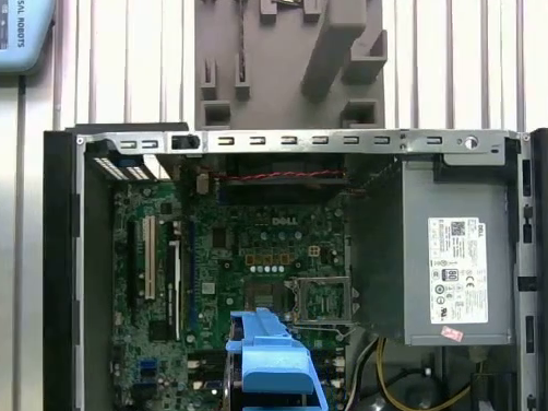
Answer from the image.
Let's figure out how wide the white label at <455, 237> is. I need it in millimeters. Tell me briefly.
The white label at <455, 237> measures 42 mm across.
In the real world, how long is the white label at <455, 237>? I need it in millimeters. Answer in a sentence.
Judging from the image, the white label at <455, 237> is about 77 mm long.
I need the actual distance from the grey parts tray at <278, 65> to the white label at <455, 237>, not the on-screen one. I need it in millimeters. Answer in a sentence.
Measured point to point, the grey parts tray at <278, 65> and the white label at <455, 237> are 278 mm apart.
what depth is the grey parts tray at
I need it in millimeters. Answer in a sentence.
In camera coordinates, the grey parts tray has a depth of 473 mm.
